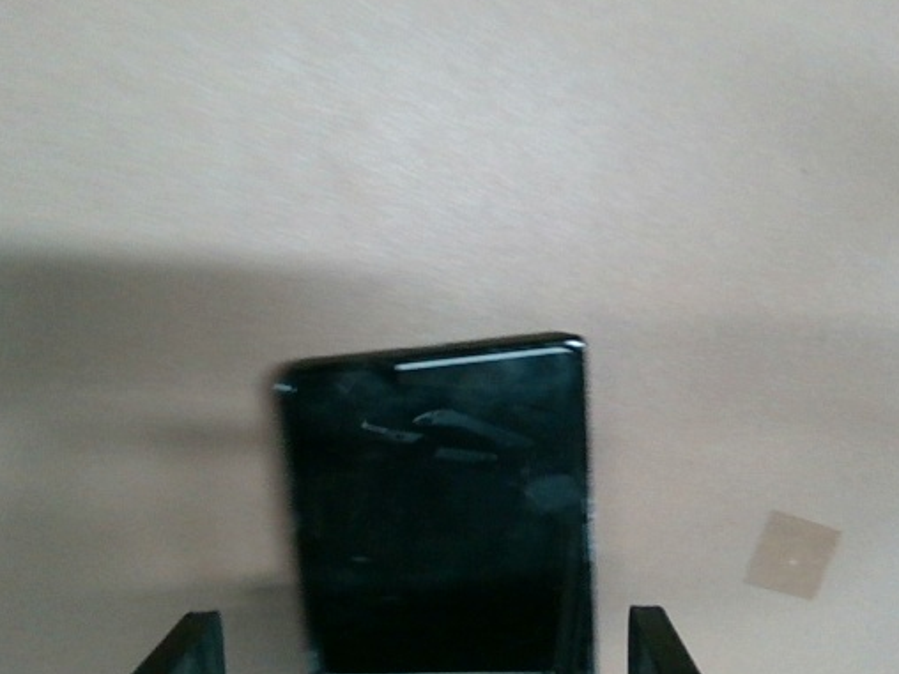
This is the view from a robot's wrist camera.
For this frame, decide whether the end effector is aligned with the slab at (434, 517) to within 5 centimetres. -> yes
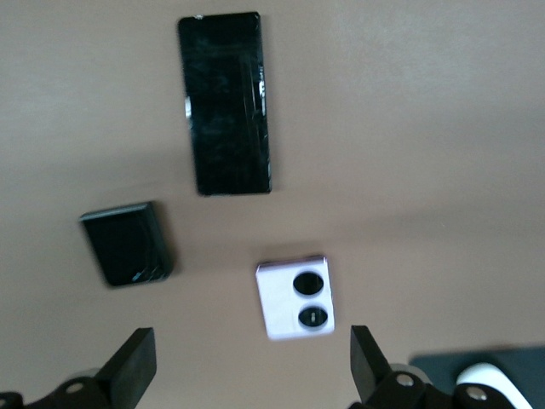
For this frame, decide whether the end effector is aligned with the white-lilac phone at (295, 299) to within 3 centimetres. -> no
